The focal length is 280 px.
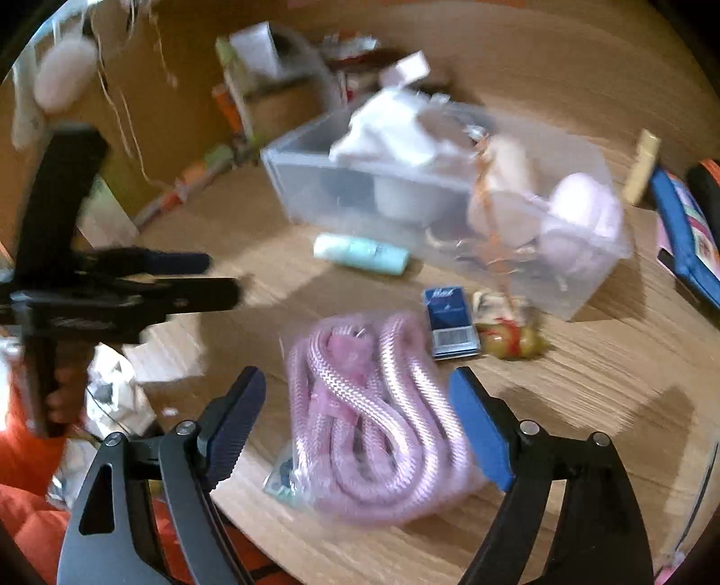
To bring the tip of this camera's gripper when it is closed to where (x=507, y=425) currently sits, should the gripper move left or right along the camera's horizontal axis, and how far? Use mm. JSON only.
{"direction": "right", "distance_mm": 45}

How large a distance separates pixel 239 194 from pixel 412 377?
316mm

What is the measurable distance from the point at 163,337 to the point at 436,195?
0.240 meters

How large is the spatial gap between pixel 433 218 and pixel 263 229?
17.4 cm

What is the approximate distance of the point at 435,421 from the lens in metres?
0.111

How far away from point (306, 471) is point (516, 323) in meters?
0.138

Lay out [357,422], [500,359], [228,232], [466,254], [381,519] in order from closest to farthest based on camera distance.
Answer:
[381,519], [357,422], [500,359], [466,254], [228,232]

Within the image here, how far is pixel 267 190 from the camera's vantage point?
311 mm

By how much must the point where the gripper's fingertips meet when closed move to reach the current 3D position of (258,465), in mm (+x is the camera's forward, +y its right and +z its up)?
(3, -56, -58)

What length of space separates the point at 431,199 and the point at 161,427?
0.243m

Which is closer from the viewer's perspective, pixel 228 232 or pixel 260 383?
pixel 260 383

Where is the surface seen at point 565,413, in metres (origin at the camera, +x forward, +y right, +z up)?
(0.117, 0.121, -0.066)

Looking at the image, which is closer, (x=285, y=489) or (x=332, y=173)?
(x=285, y=489)

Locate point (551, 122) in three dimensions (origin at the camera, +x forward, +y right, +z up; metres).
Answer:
(0.242, 0.259, 0.234)

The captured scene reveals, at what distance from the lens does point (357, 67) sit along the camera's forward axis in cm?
25.4

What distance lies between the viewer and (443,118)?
16.2 centimetres

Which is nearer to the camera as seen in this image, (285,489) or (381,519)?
(381,519)

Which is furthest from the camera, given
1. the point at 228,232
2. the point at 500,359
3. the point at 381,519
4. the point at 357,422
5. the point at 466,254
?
the point at 228,232

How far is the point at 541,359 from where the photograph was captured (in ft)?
0.458

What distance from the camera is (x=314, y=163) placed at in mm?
173

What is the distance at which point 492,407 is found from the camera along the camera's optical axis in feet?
0.258

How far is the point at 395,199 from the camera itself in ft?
0.537

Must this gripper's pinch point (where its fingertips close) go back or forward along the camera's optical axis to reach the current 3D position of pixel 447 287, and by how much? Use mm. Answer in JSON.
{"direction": "forward", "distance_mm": 45}

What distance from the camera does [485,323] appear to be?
5.98 inches

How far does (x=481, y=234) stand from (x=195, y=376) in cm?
21.3

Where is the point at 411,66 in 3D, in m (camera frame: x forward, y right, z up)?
(0.246, 0.068, 0.285)

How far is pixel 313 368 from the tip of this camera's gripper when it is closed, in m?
0.023
